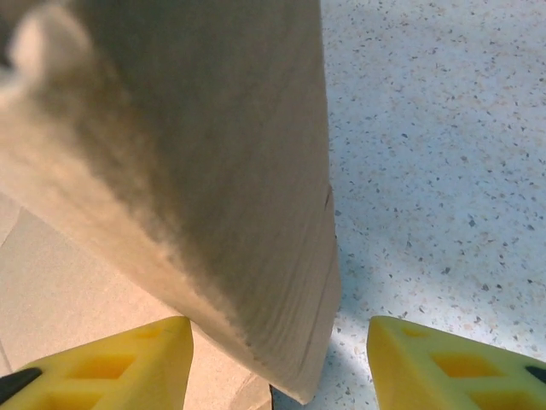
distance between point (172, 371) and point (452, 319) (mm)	157
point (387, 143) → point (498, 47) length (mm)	100
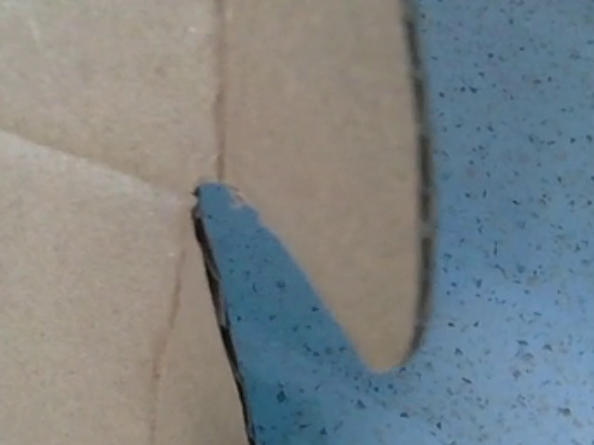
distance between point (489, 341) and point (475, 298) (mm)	17
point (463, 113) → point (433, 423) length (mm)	123
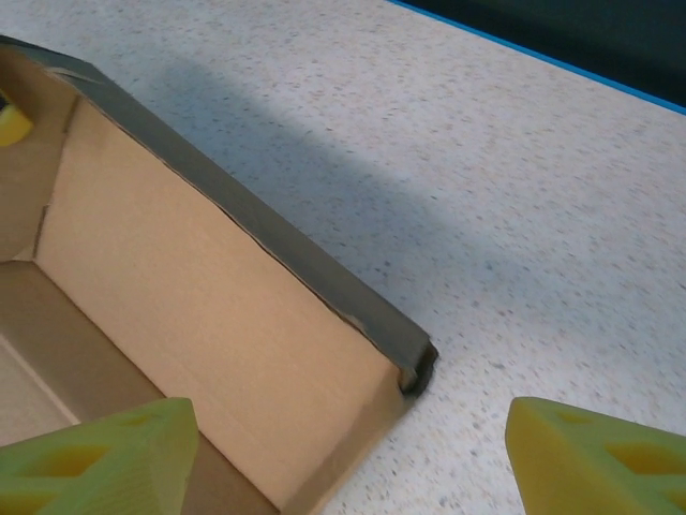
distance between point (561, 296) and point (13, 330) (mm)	383
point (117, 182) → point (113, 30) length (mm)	248
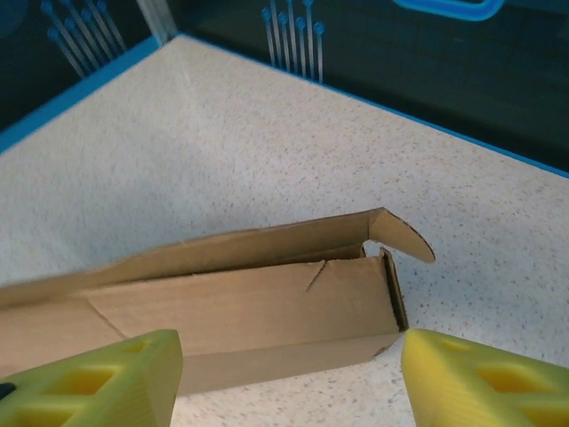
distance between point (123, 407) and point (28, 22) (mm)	795
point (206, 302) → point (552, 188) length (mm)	433
